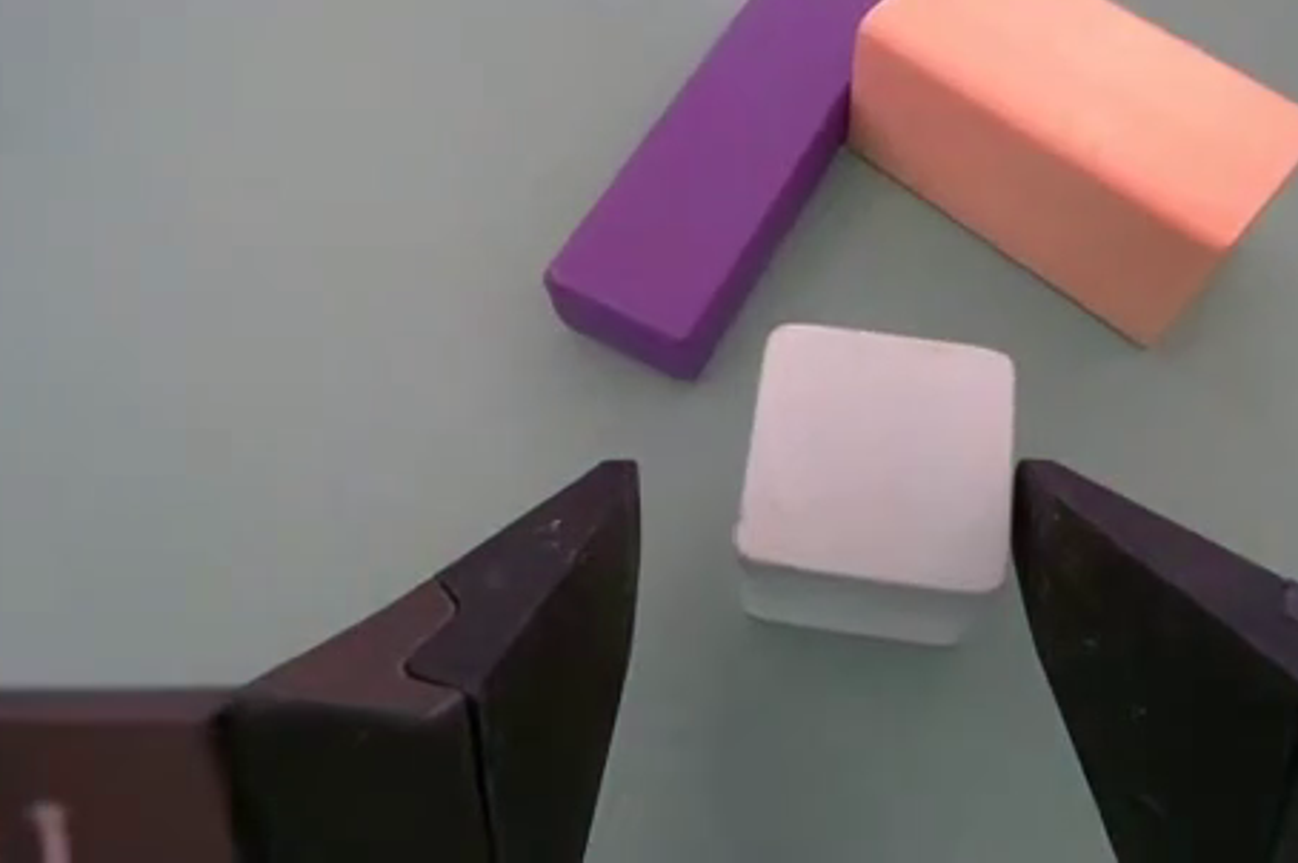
### Not the length, the width: how wide is the salmon-orange block at pixel [1096, 121]?
37 mm

### Give me the depth of the purple bar at pixel [710, 161].
141 mm

### Give the true size of the salmon-orange block at pixel [1096, 121] along its longest axis.
58 mm

